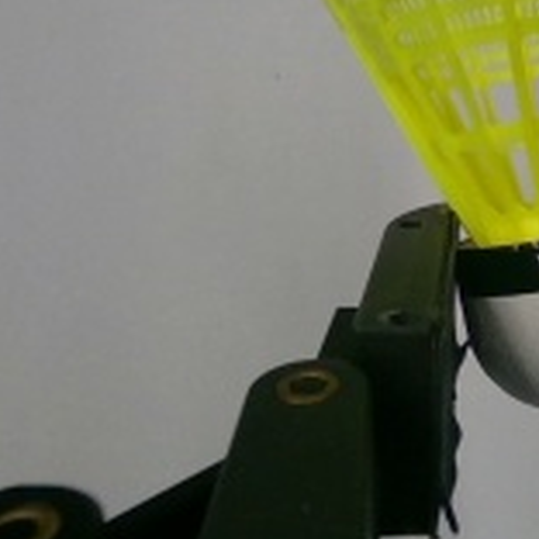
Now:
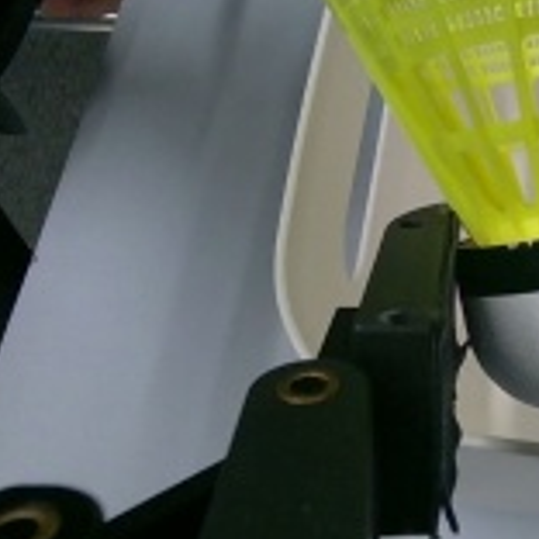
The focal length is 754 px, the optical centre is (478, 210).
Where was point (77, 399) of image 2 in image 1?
out of view
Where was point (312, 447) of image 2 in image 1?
on the gripper
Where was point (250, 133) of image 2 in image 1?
out of view
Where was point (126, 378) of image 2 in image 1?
out of view
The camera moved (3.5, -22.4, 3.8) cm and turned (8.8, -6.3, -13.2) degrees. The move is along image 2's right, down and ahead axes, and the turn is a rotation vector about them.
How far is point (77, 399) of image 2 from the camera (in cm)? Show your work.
In image 1: out of view, so can't triangulate
Estimated depth ≈ 28.0 cm
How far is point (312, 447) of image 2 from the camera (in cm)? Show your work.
In image 1: it moves with the camera, so can't triangulate
Estimated depth ≈ 6.0 cm
